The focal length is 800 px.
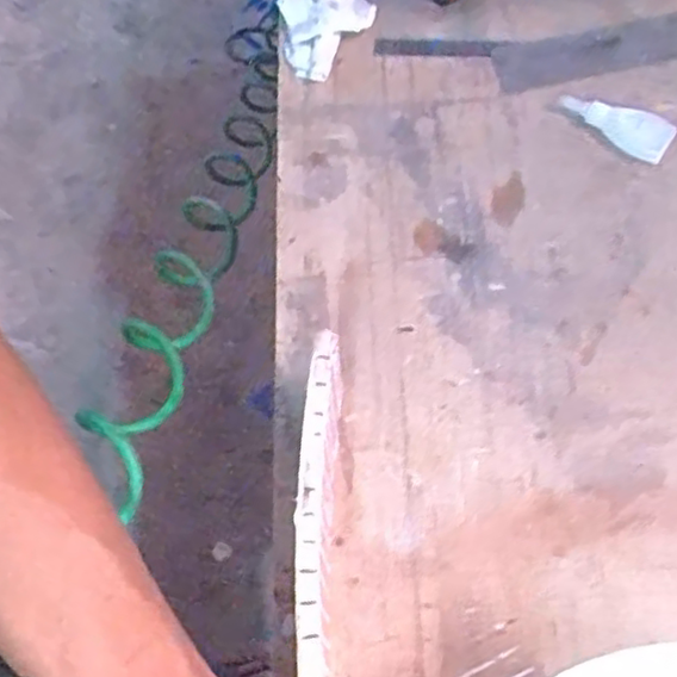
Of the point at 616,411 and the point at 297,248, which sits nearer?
the point at 616,411

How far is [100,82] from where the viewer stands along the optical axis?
1.689 meters

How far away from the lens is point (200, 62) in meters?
1.688

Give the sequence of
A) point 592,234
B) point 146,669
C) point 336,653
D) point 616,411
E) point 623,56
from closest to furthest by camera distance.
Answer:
point 146,669, point 336,653, point 616,411, point 592,234, point 623,56

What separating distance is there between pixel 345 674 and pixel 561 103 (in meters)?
0.420

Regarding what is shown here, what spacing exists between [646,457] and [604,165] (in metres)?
0.216

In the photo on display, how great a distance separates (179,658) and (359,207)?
13.99 inches

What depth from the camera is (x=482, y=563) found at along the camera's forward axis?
467 mm

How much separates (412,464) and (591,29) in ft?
1.252

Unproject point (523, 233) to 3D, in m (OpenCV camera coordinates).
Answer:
(0.129, -0.073, 0.560)

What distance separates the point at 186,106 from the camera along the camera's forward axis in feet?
5.366

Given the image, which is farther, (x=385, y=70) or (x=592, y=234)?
(x=385, y=70)

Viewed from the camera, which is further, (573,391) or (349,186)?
(349,186)

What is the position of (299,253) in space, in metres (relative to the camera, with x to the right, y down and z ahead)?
(-0.027, -0.059, 0.569)

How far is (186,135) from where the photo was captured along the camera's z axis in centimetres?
157.4

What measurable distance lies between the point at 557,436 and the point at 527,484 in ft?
0.119

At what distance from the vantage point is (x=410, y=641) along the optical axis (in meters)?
0.451

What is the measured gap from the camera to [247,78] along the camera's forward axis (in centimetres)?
163.6

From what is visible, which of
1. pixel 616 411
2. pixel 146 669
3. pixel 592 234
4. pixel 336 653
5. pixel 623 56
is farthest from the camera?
pixel 623 56

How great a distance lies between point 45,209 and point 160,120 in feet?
0.912

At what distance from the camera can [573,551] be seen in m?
0.468

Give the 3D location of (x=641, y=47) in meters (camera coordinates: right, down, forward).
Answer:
(0.230, -0.220, 0.619)

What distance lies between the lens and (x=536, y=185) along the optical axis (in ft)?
1.881
